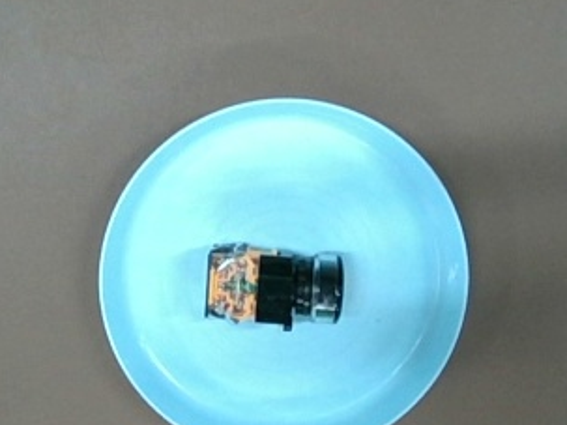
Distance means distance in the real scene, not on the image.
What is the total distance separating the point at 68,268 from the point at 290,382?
132mm

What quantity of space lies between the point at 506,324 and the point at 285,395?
0.125 meters

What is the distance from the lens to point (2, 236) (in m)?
0.373

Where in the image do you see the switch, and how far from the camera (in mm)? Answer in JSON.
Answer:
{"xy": [272, 287], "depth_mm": 349}

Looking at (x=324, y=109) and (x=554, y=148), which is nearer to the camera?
(x=324, y=109)

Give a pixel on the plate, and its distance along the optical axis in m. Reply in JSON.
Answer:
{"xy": [390, 186], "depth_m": 0.372}

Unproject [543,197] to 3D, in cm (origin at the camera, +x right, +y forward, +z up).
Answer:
(13.6, 38.3, 0.7)

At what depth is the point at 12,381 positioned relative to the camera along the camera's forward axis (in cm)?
38.3

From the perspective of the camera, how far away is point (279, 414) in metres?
0.386

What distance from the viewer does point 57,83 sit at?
0.365 metres

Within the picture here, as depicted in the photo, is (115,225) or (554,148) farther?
(554,148)

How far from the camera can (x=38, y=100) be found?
1.198 ft

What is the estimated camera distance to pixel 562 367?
39.5 cm

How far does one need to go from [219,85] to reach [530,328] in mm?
210

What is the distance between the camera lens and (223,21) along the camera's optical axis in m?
0.365

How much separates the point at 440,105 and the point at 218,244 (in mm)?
134

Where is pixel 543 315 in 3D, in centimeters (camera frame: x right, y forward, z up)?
(14.1, 39.1, -5.6)

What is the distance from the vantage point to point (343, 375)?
386 millimetres
